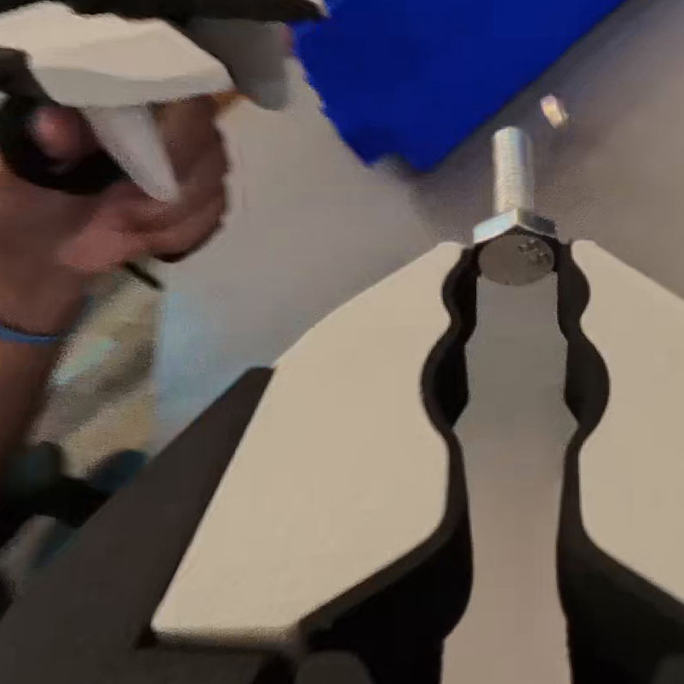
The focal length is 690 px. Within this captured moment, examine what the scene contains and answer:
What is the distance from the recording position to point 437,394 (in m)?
0.093

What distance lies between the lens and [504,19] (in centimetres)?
33.6

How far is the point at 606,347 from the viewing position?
92mm

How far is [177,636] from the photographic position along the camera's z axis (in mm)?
70

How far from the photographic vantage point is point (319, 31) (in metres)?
0.323

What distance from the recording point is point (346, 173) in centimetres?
45.7

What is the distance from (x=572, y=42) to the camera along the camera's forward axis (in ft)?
1.156

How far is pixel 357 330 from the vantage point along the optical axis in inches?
4.10
